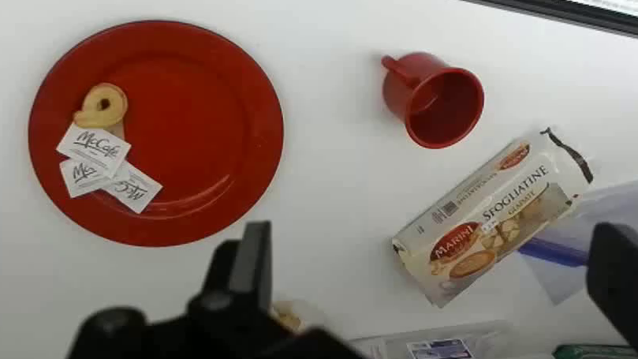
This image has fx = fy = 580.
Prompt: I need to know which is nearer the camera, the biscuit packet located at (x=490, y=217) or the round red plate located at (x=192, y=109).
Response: The round red plate.

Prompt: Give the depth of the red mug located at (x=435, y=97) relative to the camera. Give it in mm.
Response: 688 mm.

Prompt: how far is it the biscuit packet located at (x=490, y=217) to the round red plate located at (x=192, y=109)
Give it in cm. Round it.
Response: 40 cm.

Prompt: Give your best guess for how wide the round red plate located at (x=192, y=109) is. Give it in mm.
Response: 259 mm.

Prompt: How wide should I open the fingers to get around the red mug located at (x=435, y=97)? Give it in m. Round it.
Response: 0.11 m.

